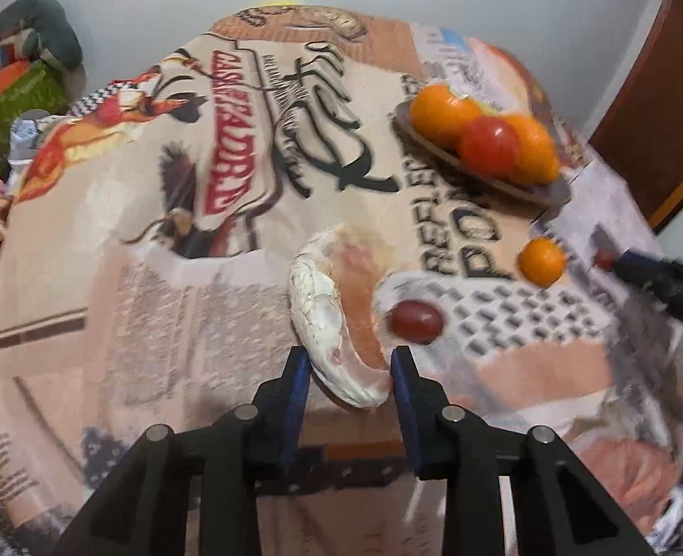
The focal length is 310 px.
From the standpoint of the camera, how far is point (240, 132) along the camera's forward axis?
0.695ft

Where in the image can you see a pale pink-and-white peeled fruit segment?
[338,310]

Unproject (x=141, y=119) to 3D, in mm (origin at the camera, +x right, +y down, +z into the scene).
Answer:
(-151, -118, 169)

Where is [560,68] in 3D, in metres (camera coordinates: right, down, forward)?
(1.244, -1.211, 1.088)

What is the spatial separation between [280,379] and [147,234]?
5.02 inches

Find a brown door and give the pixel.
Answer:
(675,107)

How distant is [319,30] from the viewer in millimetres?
323

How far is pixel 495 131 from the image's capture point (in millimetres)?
173

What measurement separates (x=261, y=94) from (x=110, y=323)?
0.795 feet

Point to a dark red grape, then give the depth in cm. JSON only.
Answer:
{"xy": [415, 323], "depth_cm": 14.2}

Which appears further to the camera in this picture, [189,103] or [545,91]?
[545,91]

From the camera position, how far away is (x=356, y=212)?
192 mm

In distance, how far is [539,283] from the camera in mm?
176

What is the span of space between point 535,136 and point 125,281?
0.302m

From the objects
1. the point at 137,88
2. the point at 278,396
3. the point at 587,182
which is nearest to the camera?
the point at 278,396

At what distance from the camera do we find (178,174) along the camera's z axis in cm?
17.2

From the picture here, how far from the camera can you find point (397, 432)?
0.389 ft

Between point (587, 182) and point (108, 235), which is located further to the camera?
point (587, 182)

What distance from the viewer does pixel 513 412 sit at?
126 mm

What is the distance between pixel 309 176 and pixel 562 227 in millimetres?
227
